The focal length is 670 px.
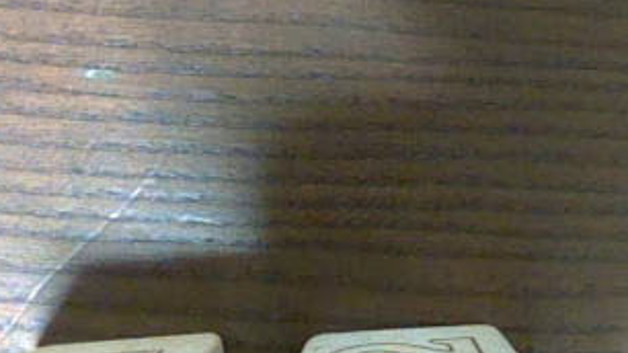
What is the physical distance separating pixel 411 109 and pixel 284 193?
23 millimetres

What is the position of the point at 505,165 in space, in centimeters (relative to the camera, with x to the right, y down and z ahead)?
(2.9, -0.2, 9.9)

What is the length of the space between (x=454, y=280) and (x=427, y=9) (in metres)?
0.041

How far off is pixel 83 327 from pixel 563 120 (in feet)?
0.265

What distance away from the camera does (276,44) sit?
0.102 metres

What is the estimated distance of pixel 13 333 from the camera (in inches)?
4.27

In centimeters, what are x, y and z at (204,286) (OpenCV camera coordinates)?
(-1.7, 1.7, 10.5)

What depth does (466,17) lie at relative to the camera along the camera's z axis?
0.324 ft

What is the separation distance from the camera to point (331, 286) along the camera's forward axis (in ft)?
0.338

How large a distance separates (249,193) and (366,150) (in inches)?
0.75

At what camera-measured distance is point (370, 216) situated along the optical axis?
4.01 inches

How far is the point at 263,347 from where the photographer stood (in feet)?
0.344

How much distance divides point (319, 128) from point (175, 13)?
0.027m

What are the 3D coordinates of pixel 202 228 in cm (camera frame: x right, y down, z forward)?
(-1.7, 0.8, 10.5)

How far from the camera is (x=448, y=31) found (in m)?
0.099

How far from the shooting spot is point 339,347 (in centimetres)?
9.3

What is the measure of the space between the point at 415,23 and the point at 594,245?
0.044 m

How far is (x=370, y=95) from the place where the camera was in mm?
101
